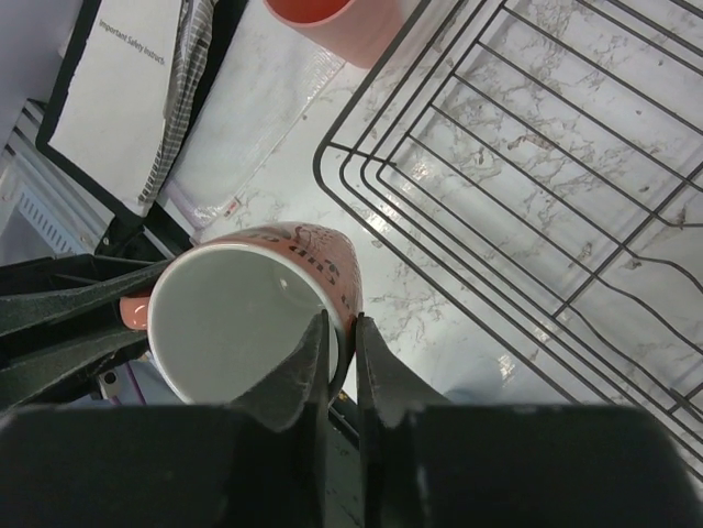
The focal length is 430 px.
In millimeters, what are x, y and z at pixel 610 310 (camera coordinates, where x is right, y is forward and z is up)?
(215, 351, -38)

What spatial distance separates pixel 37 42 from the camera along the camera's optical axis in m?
0.524

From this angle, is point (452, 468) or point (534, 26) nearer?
point (452, 468)

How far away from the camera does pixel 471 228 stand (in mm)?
382

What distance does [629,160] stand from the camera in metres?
0.336

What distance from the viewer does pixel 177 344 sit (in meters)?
0.149

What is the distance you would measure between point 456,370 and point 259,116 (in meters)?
0.321

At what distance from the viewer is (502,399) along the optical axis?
0.388 metres

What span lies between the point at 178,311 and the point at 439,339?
0.298 meters

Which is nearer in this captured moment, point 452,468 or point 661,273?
point 452,468

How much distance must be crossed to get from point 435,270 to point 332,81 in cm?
20.6

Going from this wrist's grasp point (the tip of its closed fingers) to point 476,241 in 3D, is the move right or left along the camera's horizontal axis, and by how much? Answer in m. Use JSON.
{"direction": "right", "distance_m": 0.115}

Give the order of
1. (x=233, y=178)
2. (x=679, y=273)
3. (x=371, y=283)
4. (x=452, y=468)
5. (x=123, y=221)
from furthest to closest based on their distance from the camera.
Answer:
(x=123, y=221) → (x=233, y=178) → (x=371, y=283) → (x=679, y=273) → (x=452, y=468)

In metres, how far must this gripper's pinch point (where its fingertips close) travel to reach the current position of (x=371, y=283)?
0.273

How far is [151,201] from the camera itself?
1.587ft

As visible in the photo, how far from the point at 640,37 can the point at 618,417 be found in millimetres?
398

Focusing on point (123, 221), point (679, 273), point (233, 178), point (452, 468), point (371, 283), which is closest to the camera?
point (452, 468)

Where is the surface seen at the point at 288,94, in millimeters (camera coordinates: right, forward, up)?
(-62, 432, 172)

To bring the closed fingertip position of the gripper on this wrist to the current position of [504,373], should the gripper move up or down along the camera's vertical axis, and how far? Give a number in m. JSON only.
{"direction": "down", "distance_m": 0.077}

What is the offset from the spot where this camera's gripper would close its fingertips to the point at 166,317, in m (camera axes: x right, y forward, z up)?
(-0.059, -0.007, 0.003)

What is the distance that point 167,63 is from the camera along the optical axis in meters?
0.459

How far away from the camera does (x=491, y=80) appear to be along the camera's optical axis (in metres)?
0.366

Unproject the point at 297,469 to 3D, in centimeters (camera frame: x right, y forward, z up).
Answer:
(-0.7, 5.3, -2.5)

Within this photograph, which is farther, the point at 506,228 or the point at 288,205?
the point at 288,205

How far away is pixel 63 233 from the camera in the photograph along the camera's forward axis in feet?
1.816

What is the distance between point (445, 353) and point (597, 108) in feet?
0.797

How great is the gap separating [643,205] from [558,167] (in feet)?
0.227
